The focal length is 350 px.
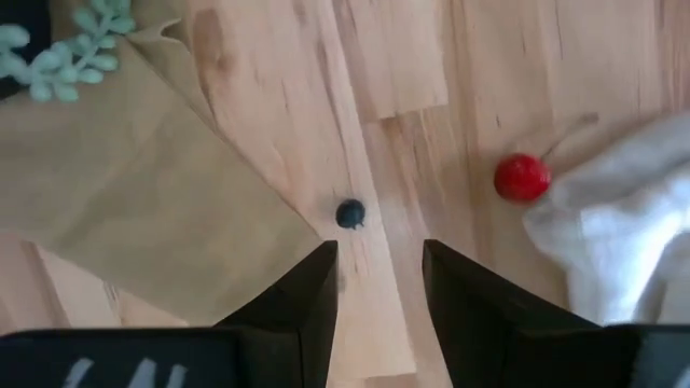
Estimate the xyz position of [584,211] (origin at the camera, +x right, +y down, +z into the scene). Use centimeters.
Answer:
(8.8, 0.6, 13.0)

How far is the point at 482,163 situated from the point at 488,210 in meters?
0.024

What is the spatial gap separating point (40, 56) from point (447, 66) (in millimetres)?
177

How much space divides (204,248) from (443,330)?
0.508 ft

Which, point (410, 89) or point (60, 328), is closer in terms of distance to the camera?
point (410, 89)

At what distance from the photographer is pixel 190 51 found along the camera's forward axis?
175mm

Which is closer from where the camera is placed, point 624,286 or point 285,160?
point 624,286

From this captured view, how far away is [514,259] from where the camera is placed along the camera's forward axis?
0.178 meters

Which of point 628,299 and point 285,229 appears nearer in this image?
point 628,299

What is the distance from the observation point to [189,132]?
18.2 cm

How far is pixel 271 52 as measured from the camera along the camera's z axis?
0.172 meters

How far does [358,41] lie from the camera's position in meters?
0.165

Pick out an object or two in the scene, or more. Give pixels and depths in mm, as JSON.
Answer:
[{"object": "small red berry", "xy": [522, 177], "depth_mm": 149}, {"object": "crumpled white cloth", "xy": [615, 216], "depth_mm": 128}, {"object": "tiny dark round berry", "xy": [349, 213], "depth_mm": 174}, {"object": "tan paper sheet", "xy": [128, 205], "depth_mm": 199}]

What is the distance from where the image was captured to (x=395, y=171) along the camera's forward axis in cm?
17.5

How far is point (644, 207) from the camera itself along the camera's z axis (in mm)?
129

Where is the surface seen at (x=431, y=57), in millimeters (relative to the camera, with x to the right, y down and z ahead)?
(37, -64, 161)

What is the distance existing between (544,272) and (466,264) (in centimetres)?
11.9

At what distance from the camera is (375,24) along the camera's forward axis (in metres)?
0.162
